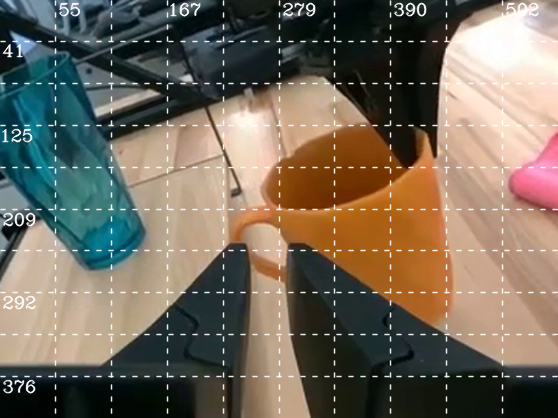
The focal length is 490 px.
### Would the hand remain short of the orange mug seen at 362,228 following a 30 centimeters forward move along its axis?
no

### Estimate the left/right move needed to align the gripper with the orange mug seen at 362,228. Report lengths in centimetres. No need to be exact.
5 centimeters right

